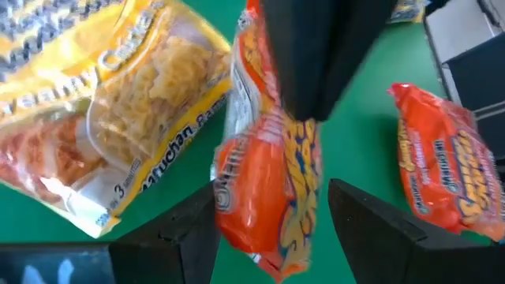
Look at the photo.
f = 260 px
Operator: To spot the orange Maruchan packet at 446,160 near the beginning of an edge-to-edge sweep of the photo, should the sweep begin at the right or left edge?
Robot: Right.
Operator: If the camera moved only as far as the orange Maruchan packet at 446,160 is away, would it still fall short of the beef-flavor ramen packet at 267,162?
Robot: No.
